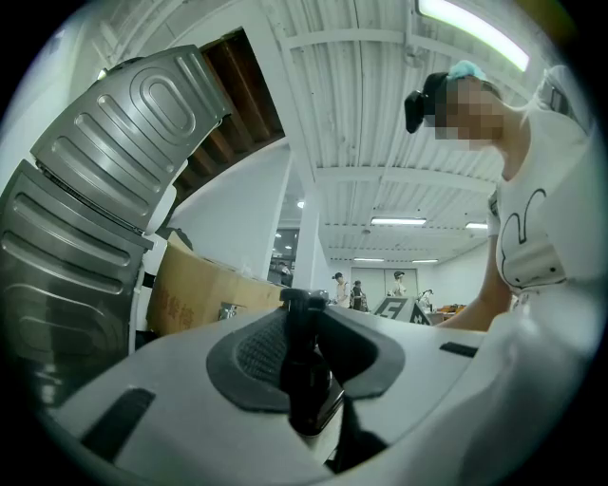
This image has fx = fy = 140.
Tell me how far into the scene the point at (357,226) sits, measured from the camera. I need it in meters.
3.709 m.
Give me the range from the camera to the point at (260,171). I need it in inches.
61.1 in.
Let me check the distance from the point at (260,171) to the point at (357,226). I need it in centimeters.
297.2 cm.
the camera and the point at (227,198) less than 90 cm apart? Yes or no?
No.
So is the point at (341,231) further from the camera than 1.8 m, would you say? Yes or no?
Yes.
